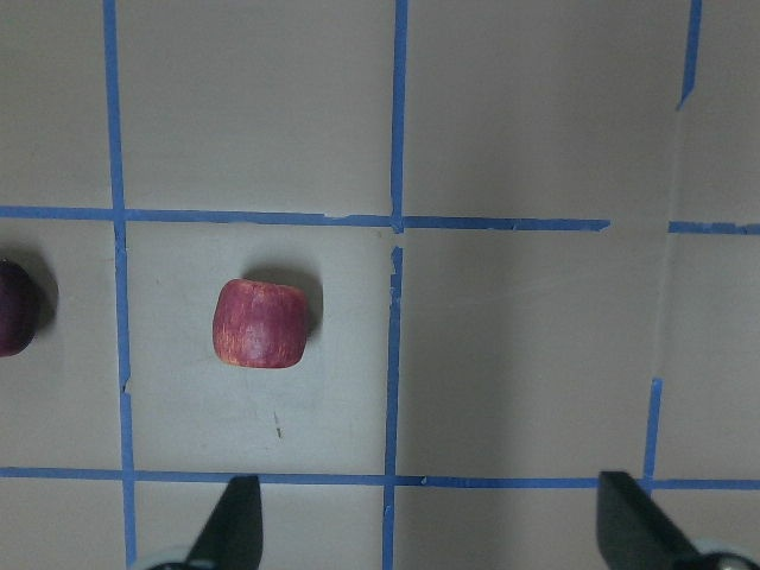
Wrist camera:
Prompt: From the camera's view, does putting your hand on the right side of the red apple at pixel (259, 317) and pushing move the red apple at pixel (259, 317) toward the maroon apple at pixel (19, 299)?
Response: yes

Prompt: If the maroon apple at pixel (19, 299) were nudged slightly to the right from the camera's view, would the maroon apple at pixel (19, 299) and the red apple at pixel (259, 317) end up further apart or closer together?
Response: closer together

